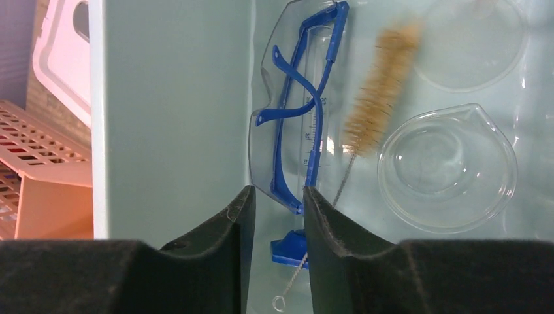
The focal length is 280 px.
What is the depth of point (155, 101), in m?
0.133
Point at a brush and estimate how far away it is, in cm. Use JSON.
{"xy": [366, 124], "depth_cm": 20.7}
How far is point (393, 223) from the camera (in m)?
0.207
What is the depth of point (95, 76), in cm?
11.6
